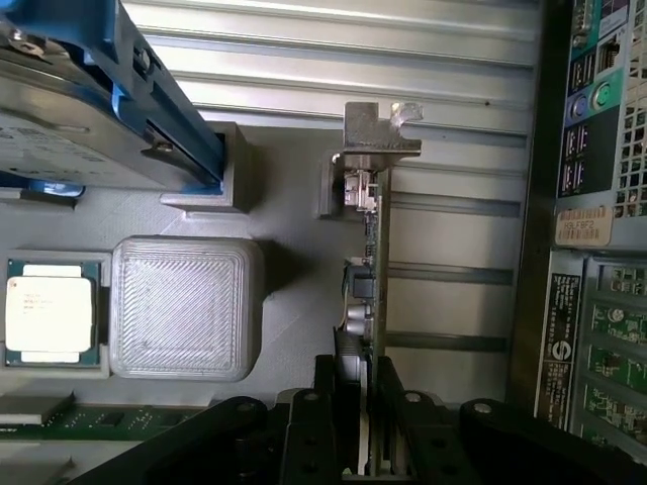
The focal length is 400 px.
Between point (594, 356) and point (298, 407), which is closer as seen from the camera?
point (298, 407)

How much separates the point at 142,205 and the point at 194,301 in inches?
6.31

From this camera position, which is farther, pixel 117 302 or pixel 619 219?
pixel 619 219

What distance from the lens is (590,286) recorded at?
0.207 meters

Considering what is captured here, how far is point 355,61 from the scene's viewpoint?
0.737 feet

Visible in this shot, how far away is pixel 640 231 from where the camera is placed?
0.154 metres

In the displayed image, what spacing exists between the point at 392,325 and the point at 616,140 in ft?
0.453

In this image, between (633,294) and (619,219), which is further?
(633,294)

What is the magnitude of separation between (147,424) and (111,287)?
0.516 ft

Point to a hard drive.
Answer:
(62, 131)

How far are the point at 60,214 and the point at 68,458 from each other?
0.131 metres

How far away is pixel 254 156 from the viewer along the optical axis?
218mm

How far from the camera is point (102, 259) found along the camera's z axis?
0.675ft

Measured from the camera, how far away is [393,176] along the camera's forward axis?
0.741ft

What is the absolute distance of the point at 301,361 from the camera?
0.718 ft

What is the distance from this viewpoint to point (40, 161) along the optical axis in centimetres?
14.8

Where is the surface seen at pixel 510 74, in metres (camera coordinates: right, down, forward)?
(0.108, -0.100, 0.227)

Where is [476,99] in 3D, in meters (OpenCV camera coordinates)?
(0.088, -0.085, 0.227)
